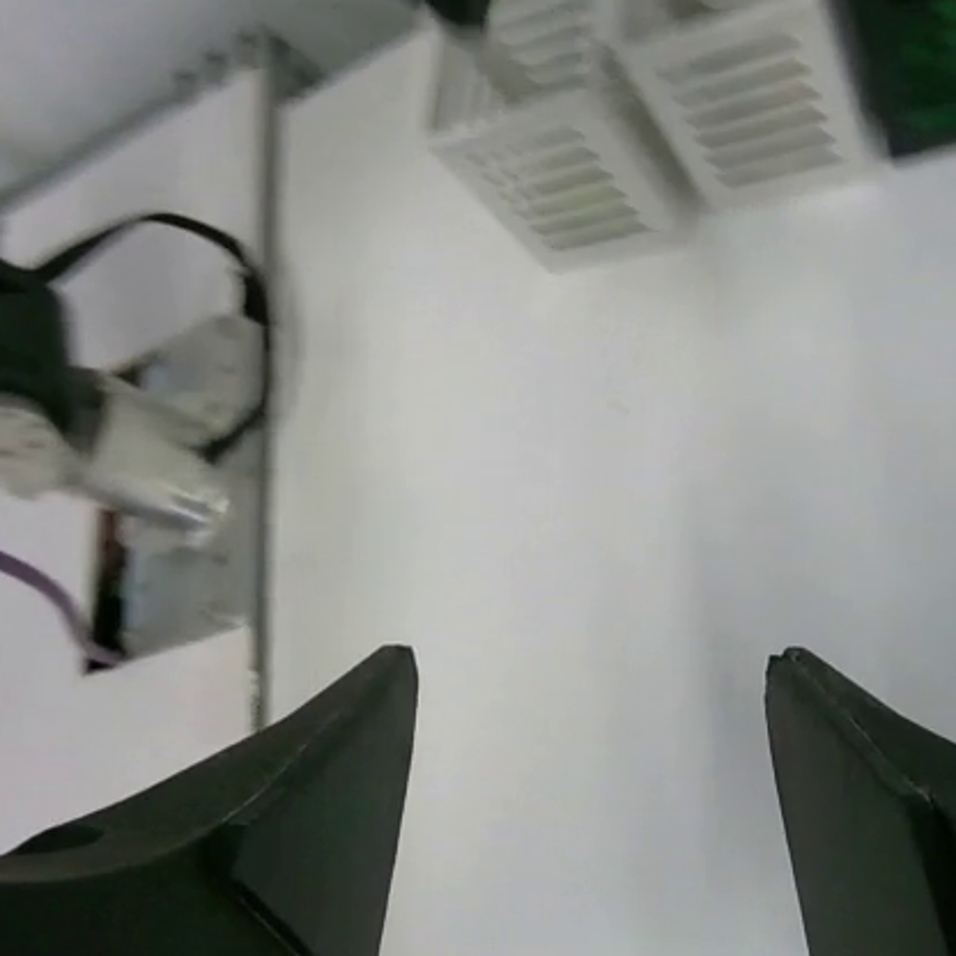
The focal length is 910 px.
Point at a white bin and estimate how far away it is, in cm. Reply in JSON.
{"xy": [731, 54], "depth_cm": 32.3}
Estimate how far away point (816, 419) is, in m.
0.36
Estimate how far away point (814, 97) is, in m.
0.34
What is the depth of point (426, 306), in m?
0.48
